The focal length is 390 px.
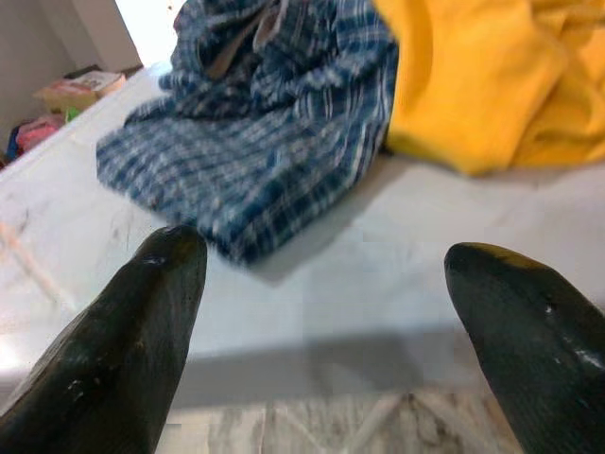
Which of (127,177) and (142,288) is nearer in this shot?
(142,288)

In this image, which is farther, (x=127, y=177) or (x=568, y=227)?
(x=127, y=177)

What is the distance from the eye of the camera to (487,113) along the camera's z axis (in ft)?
0.615

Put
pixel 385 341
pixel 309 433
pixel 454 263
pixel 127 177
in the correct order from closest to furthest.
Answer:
pixel 454 263
pixel 385 341
pixel 127 177
pixel 309 433

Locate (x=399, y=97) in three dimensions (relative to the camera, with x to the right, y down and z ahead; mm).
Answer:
(51, -71, 212)

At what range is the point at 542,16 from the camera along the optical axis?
20.2 centimetres

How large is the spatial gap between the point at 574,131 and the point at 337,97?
0.133 m

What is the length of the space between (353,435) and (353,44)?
2.678 ft

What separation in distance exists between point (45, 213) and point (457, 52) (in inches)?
10.74

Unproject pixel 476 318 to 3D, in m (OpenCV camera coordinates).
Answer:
(0.038, 0.021, 0.087)

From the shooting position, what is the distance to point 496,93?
186 mm

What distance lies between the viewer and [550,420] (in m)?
0.064

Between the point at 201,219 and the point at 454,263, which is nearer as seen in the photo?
the point at 454,263

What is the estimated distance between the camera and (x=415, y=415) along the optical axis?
0.840 m

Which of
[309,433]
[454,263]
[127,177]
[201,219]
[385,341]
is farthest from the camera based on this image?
[309,433]

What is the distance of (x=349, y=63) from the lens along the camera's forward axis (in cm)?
24.4

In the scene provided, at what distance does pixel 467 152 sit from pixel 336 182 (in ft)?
0.219

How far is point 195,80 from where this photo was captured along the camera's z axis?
298 millimetres

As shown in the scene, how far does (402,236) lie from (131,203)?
16.7 cm

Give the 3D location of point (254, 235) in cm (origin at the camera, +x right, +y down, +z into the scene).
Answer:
(-2.2, 0.4, 16.5)

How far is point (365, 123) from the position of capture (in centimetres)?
21.8

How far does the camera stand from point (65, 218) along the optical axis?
0.245 meters

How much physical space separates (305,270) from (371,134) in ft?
0.303
